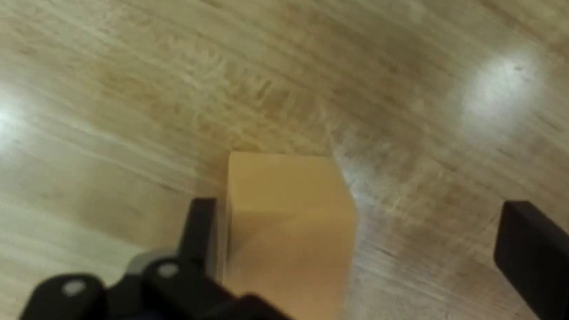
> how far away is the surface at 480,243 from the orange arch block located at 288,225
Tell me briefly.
approx 0.105 meters
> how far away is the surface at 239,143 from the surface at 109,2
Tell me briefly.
approx 0.059 meters
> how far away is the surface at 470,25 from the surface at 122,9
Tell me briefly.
approx 0.111 meters
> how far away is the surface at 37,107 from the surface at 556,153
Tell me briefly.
approx 0.184 meters
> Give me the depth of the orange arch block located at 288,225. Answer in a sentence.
The depth is 0.139 meters.
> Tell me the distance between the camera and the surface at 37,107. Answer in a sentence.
It's about 0.159 meters away.
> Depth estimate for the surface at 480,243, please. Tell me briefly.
Around 0.209 meters.
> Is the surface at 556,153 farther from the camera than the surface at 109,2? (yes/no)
yes
